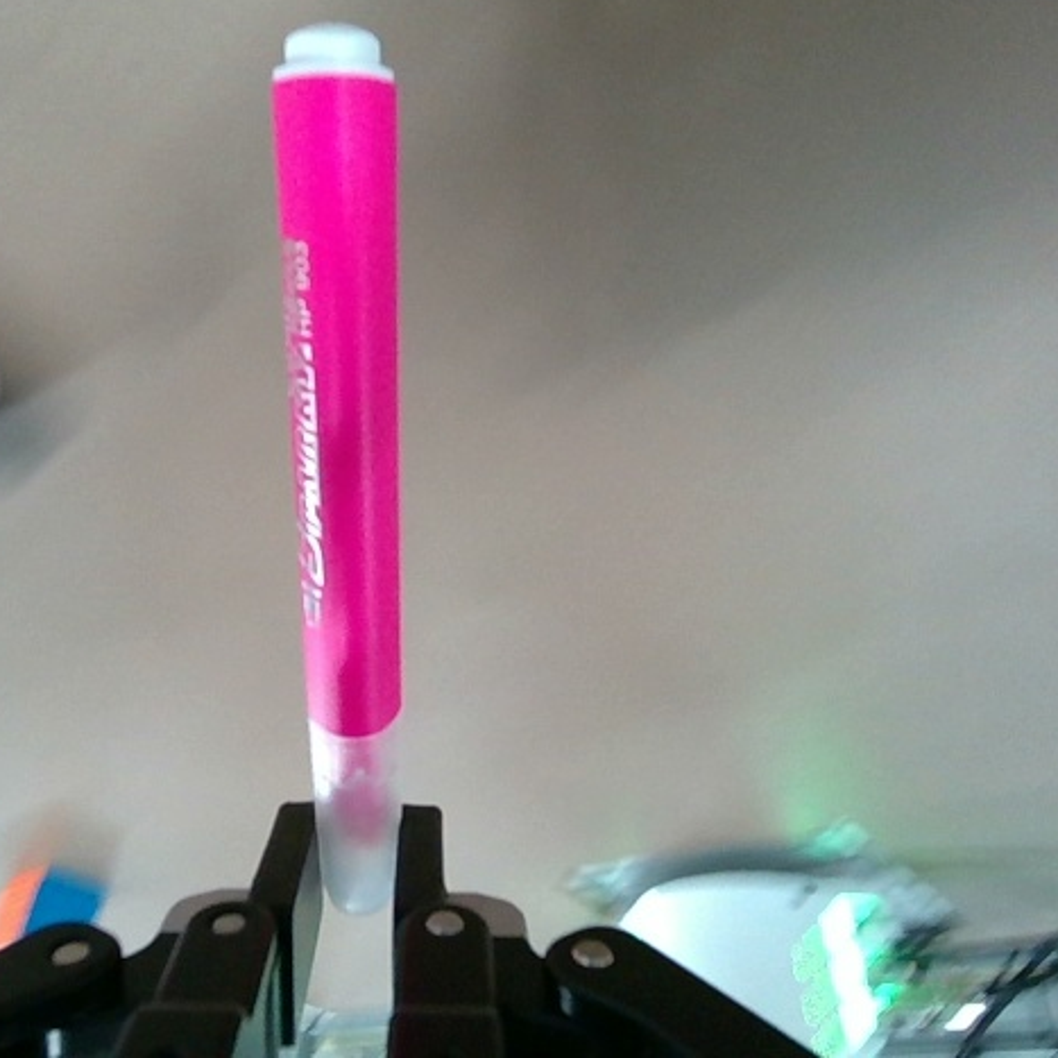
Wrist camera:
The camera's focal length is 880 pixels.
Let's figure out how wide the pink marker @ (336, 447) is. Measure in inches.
0.5in
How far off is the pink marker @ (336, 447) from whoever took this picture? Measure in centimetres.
10.6cm
